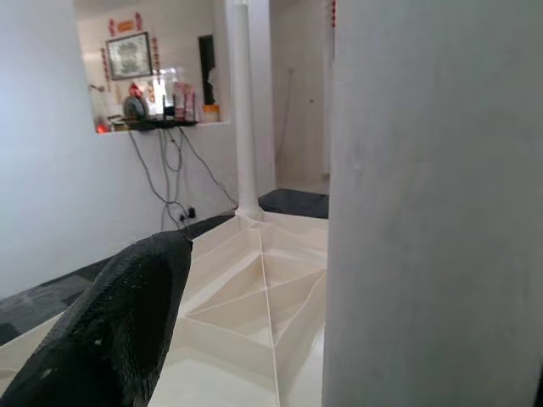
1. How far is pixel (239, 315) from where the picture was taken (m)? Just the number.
0.328
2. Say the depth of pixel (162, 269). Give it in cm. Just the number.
8.0
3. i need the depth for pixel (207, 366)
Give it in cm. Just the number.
26.9
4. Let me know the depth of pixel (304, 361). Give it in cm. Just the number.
27.5
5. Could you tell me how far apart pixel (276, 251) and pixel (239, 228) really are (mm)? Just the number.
92
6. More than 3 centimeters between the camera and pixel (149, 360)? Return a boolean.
True
